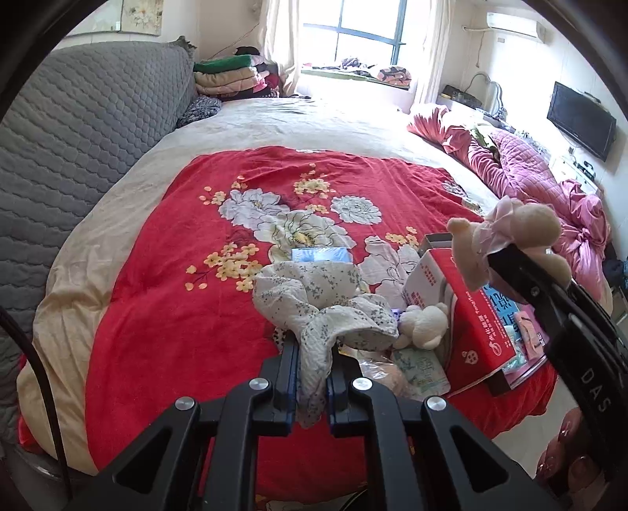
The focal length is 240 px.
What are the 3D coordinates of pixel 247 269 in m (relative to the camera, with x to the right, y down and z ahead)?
(-0.097, -0.009, 0.354)

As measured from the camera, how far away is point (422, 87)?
2.03 meters

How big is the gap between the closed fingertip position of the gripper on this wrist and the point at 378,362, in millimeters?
155

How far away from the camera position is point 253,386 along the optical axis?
7.6 centimetres

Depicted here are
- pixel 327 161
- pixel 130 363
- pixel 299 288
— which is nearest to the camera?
pixel 299 288

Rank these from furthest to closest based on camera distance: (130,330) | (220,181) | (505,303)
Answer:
(220,181)
(505,303)
(130,330)

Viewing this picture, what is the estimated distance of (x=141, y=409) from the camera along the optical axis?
0.642ft

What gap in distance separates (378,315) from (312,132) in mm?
913

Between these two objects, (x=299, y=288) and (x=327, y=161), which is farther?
(x=327, y=161)

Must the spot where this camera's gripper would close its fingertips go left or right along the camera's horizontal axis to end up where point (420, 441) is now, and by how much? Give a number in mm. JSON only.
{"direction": "right", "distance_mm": 36}

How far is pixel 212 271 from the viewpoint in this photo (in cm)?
34.1

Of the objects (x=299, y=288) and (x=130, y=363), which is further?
(x=130, y=363)

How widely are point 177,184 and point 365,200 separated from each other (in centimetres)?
44.3

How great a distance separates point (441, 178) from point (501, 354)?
0.64 m

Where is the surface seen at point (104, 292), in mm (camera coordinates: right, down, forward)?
(-345, 29, 290)

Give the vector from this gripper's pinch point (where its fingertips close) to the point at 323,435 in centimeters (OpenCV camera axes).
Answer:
(1.3, 13.7, 8.7)

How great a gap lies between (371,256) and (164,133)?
1.12 m

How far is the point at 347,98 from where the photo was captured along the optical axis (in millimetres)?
2272

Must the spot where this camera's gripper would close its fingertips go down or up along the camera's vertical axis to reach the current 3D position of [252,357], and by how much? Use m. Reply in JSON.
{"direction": "down", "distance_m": 0.062}

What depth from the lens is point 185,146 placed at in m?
0.68

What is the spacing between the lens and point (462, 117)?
34.18 inches

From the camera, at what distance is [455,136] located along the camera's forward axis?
819 mm

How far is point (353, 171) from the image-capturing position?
604mm

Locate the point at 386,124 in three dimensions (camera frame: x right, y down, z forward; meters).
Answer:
(0.413, -0.826, 1.096)

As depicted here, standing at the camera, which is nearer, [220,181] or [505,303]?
[505,303]

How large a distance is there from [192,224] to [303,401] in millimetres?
414

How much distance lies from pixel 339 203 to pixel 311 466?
469mm
